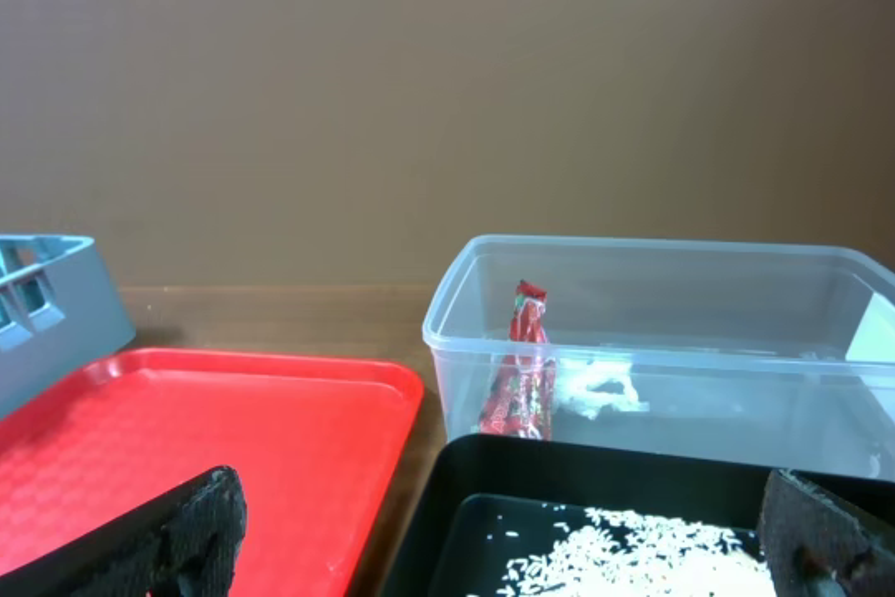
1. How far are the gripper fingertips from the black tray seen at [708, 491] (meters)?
My estimate: 0.253 meters.
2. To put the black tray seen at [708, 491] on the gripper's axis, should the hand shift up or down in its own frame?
In the end effector's frame, the vertical direction toward the black tray seen at [708, 491] is down.
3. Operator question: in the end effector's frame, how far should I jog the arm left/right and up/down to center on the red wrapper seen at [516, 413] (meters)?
Move the gripper 0.007 meters right and 0.124 meters down.
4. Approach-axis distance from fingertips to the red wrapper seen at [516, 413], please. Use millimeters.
About 189 millimeters, forward only.
